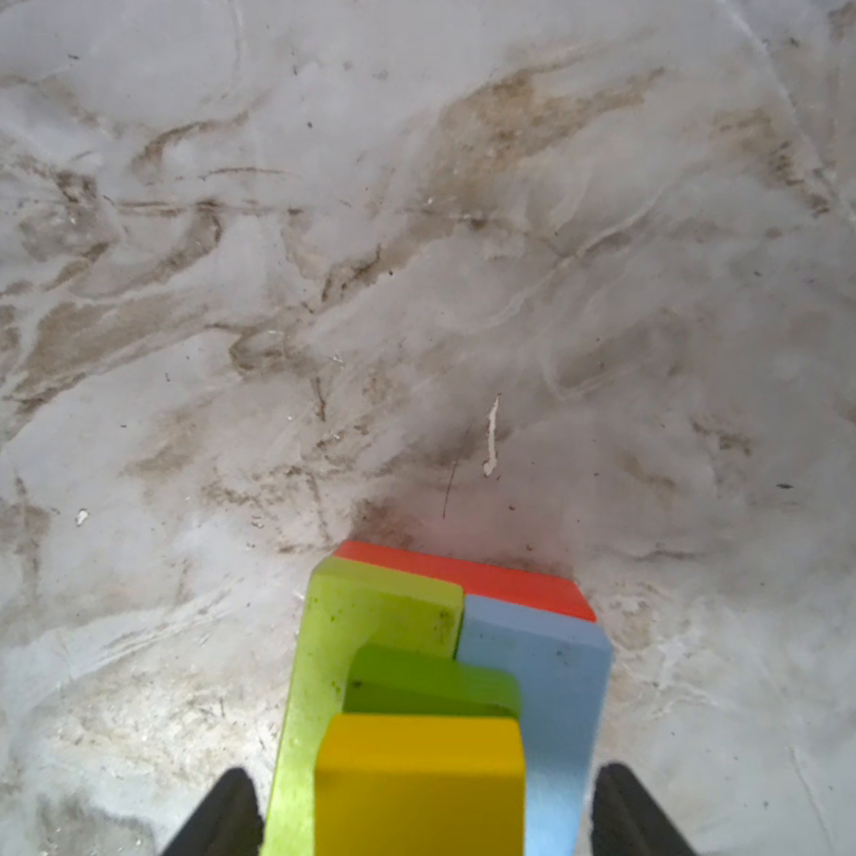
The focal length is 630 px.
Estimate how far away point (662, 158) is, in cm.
15.7
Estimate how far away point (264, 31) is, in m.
0.162
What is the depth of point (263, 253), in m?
0.163
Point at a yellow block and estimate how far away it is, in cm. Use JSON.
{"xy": [418, 779], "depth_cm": 8.8}
